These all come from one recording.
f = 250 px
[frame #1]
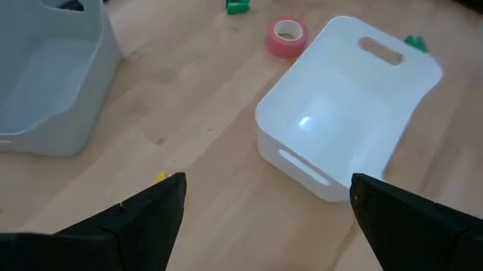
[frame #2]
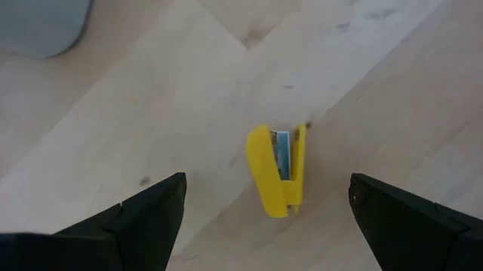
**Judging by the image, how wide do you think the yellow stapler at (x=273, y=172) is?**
2.3cm

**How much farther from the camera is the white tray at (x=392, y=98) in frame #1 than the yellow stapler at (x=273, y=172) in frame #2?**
23.1cm

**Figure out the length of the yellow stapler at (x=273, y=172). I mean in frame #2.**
3.5cm

